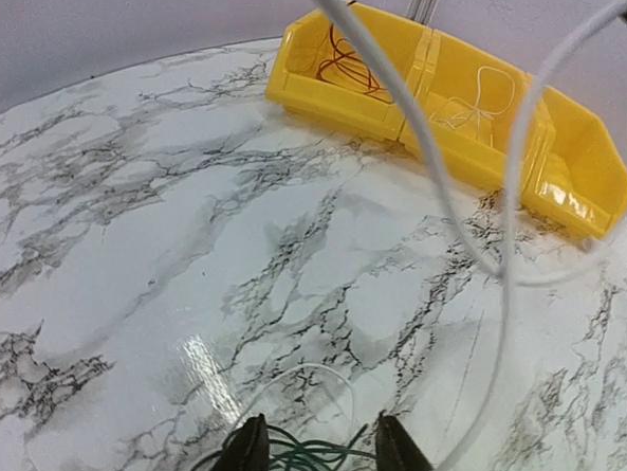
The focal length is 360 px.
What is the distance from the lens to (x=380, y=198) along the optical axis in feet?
0.906

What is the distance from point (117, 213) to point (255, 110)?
0.160m

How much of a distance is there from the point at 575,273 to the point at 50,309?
1.373 feet

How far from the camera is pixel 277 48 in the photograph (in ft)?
1.340

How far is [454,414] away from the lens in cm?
18.3

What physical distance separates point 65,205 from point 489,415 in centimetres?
32.6

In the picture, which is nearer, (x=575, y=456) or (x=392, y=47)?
(x=575, y=456)

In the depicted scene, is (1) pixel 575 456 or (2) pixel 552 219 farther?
(2) pixel 552 219

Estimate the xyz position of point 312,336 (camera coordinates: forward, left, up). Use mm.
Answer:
(201, 1, -58)

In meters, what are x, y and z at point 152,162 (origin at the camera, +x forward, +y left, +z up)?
(0.261, 0.127, 0.058)

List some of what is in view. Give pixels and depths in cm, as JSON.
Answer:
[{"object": "bin", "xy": [333, 97], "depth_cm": 28.3}]

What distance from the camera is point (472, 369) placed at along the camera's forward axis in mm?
202

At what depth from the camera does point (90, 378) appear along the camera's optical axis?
16.0 centimetres

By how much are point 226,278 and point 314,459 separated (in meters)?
0.117

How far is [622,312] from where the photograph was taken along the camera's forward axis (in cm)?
25.2

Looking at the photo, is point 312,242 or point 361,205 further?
point 361,205

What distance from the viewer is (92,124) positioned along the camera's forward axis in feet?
0.914

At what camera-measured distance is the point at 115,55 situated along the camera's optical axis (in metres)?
0.349
